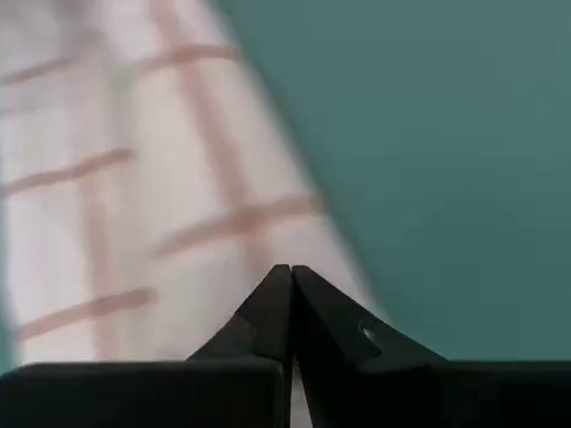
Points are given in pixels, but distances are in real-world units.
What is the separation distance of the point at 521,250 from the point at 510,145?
4.1 cm

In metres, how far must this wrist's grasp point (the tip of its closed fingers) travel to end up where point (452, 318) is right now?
0.070

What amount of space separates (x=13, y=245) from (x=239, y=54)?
0.449ft

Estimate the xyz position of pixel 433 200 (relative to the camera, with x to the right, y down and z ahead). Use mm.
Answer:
(57, -5, 154)

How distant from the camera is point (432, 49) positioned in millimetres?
171

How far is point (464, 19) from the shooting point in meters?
0.172

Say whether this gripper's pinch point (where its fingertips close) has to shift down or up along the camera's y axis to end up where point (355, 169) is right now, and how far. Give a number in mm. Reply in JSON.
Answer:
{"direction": "up", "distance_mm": 39}

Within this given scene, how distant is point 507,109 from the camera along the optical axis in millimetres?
159

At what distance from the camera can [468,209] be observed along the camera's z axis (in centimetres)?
15.2

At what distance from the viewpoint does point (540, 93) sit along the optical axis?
0.159 metres

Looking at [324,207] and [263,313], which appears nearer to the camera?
[263,313]

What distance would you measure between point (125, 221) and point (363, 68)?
0.123 m

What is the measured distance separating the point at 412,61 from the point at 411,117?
0.087ft

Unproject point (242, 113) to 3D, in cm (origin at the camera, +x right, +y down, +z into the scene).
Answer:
(-1.9, -4.3, 16.3)

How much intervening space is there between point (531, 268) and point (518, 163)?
40mm

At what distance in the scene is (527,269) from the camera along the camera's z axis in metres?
0.143

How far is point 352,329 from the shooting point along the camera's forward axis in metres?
0.069

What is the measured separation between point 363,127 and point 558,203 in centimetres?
7.6

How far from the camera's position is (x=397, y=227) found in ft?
0.505

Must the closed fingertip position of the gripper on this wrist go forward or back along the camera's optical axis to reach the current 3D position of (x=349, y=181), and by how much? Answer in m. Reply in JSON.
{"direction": "forward", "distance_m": 0.052}

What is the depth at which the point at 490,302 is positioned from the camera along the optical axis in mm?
142

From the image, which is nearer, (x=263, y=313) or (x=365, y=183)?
(x=263, y=313)

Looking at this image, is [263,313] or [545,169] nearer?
[263,313]

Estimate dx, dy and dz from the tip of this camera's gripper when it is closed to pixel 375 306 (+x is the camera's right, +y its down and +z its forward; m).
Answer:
(0.032, 0.014, 0.037)

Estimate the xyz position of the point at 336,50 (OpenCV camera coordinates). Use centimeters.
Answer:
(2.2, -7.4, 17.7)
